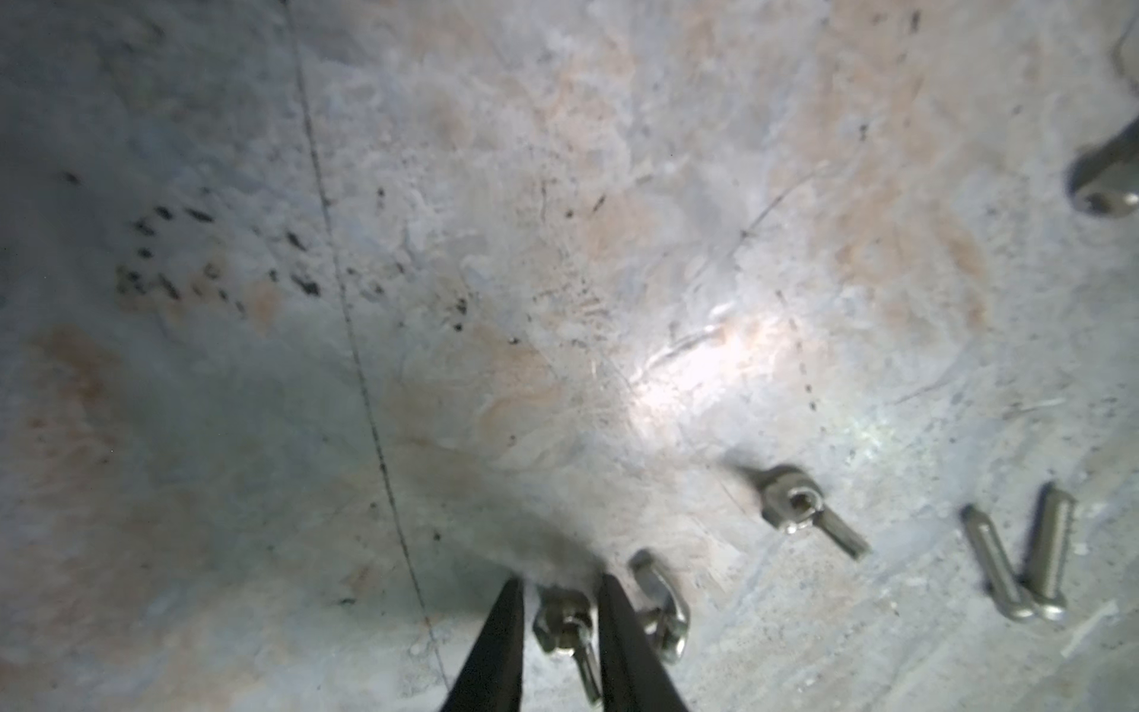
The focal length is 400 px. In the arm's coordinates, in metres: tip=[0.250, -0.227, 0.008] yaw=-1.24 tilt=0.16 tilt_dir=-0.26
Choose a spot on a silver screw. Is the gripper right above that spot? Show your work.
Silver screw: at (1010, 597)
Spot straight below the gripper: (563, 568)
Gap right in the image ≈ 0.124 m
Gap up in the image ≈ -0.016 m
Image right, in the arm's axes = (cos(yaw), sin(yaw)) = (cos(-1.24), sin(-1.24)) = (0.325, -0.946)
Image up, in the arm's axes = (-sin(yaw), cos(yaw)) = (0.946, 0.325)
Move = gap right × image right + gap up × image up = 0.124 × (0.325, -0.946) + (-0.016) × (0.946, 0.325) = (0.025, -0.123) m
Target = tip + move = (0.250, -0.227) + (0.025, -0.123) = (0.275, -0.350) m
Length of the move = √(0.025² + (-0.123)²) = 0.126 m
Lined up (within 0.02 m)? 0.126 ≥ 0.02, so no
